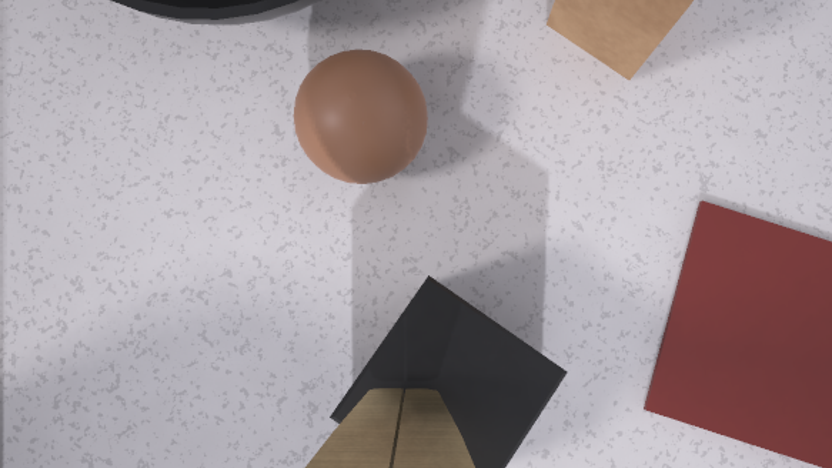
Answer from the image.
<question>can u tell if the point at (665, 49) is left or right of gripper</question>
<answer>right</answer>
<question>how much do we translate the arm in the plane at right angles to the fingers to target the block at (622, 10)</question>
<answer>2.2 inches right, then 3.3 inches up</answer>
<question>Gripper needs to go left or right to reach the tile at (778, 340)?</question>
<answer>right</answer>
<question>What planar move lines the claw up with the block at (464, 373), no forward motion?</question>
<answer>0.5 inches right, then 0.1 inches up</answer>
